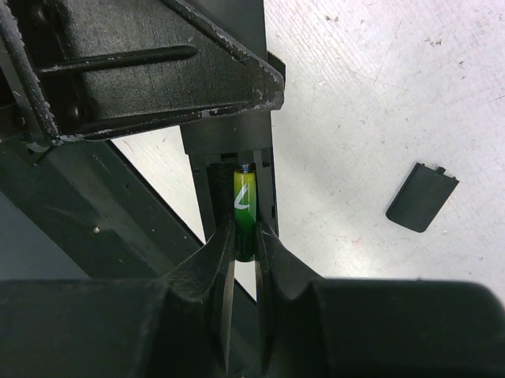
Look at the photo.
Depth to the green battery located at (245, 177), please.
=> The distance from the camera to the green battery located at (245, 177) is 13.7 centimeters.
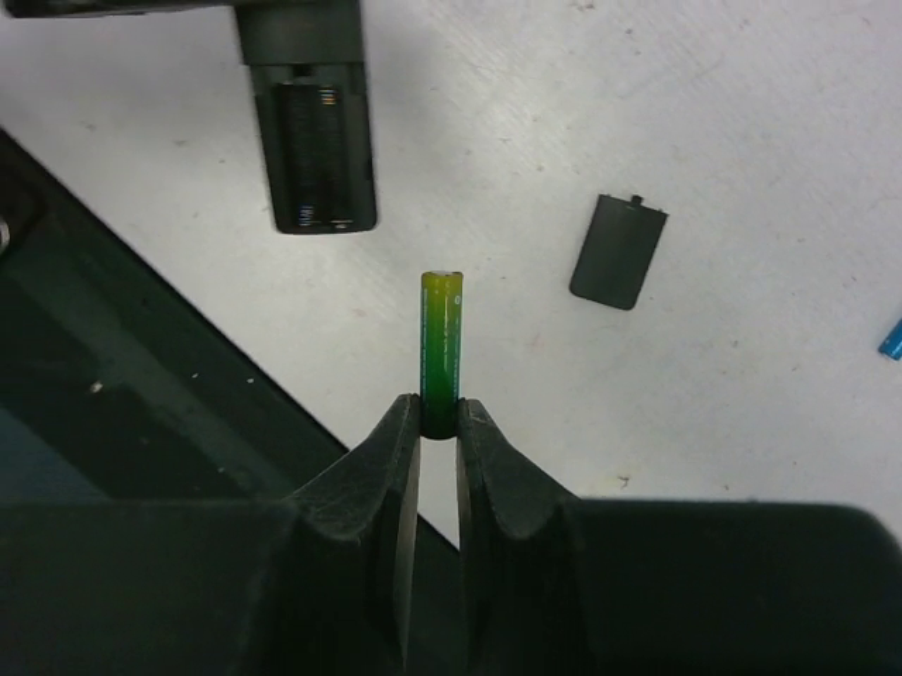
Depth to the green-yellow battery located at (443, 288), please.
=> The distance from the camera to the green-yellow battery located at (443, 288) is 13.6 centimeters.
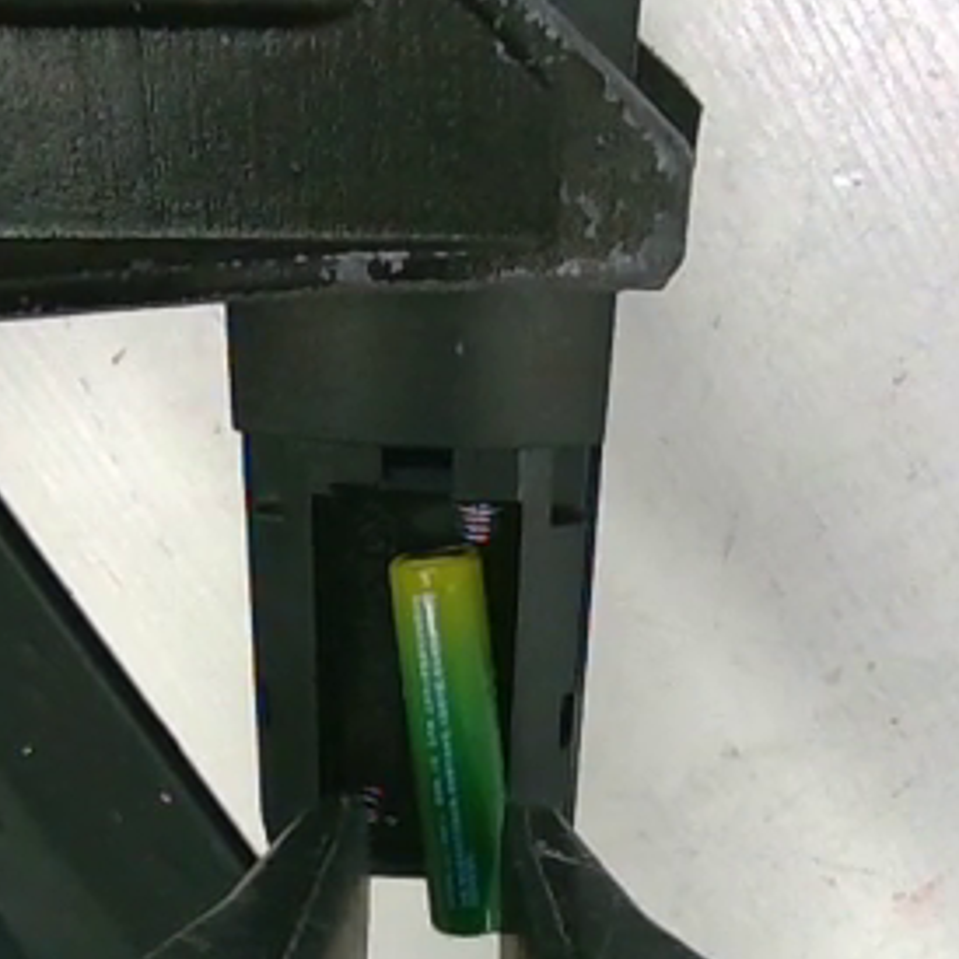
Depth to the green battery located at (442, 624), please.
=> The distance from the camera to the green battery located at (442, 624) is 14.5 centimeters.
